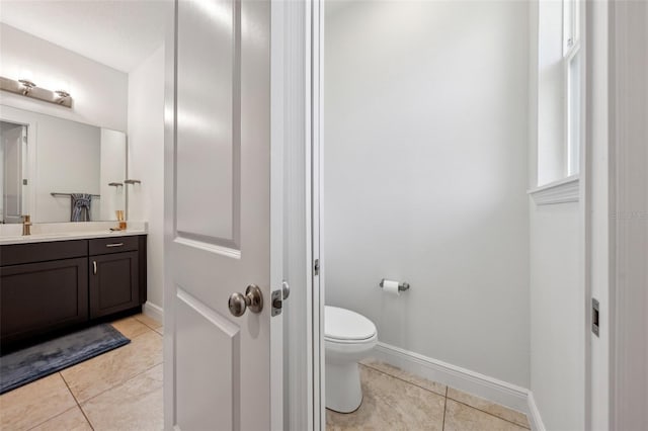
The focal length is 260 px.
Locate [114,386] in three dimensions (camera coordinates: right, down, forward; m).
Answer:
(-1.23, 1.01, 1.51)

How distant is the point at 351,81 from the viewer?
1878mm

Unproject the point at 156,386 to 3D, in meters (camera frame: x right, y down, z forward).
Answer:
(-0.99, 1.01, 1.51)

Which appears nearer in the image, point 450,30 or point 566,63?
point 566,63

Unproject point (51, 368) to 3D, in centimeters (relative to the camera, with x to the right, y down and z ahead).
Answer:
(-174, 98, 164)

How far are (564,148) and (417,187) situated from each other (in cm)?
68

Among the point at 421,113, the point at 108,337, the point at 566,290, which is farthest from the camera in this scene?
the point at 108,337

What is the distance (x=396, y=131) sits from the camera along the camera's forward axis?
5.52 ft

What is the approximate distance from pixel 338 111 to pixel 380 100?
33cm

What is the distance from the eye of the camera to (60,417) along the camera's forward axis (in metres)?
1.29

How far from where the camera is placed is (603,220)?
0.38 meters

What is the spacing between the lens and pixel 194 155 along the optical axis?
80 cm

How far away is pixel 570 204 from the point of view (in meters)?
0.84

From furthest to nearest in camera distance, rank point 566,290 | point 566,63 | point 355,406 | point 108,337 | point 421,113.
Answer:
1. point 108,337
2. point 421,113
3. point 355,406
4. point 566,63
5. point 566,290

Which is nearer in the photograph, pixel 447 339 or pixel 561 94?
pixel 561 94

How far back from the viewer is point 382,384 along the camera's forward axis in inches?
60.2

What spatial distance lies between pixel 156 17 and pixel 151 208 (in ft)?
5.30

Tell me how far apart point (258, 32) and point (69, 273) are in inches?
102

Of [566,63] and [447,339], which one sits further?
[447,339]

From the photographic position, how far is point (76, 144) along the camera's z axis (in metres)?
2.45

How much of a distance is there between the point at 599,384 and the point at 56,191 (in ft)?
11.4

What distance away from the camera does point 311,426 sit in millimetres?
740

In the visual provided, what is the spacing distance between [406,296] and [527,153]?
1.04m
